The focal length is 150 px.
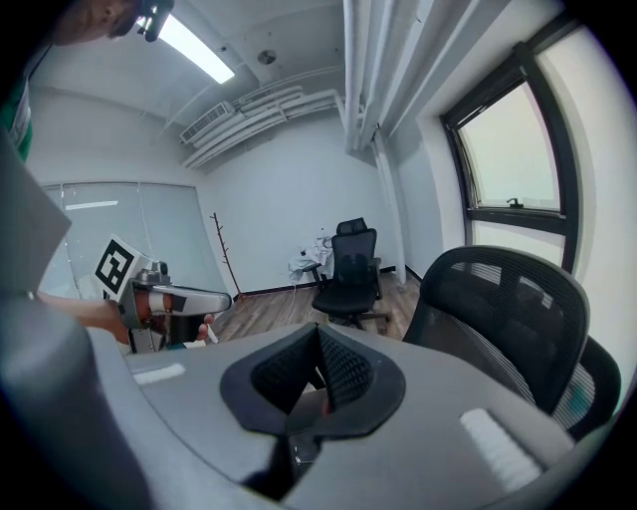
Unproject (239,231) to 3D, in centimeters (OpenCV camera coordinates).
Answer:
(-135.3, -29.5, 240.9)

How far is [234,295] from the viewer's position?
2.682 m

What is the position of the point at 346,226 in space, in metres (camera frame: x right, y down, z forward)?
(0.325, -0.249, 1.663)

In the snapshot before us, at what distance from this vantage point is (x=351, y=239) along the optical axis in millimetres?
1600

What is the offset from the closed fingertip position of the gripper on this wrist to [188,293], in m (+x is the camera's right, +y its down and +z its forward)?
(-0.149, 0.001, 0.038)

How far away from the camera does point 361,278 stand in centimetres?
146.0

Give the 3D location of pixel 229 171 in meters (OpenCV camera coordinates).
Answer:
(-1.543, -1.340, 2.236)

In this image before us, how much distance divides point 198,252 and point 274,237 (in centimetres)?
133.6

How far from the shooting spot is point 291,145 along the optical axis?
202.7 cm

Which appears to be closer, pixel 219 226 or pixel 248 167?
pixel 248 167

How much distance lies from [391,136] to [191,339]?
2.273 meters

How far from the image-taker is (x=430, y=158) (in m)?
0.950

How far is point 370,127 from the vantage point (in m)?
1.309

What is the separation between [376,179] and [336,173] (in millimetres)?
585

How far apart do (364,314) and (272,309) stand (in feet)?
4.613

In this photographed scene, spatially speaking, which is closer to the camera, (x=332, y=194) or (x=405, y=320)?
(x=405, y=320)

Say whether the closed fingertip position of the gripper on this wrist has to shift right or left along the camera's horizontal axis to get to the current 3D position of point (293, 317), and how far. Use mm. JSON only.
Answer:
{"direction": "left", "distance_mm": 316}

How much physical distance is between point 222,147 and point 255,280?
231.8 centimetres

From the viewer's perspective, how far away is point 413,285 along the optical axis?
1.750m

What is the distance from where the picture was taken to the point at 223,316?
2.199 m

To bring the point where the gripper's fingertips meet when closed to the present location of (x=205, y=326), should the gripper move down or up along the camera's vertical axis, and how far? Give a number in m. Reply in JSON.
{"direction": "down", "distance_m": 0.059}

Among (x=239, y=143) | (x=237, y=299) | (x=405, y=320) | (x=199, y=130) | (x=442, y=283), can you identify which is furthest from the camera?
(x=237, y=299)

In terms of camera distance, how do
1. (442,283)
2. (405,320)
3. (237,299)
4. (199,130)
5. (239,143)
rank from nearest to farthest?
(442,283) < (405,320) < (199,130) < (239,143) < (237,299)

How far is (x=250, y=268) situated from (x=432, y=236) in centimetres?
269.0

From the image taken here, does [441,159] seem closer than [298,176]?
Yes

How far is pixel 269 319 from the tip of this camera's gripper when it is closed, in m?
2.126

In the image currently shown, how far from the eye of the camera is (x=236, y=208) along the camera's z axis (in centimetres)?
233.6
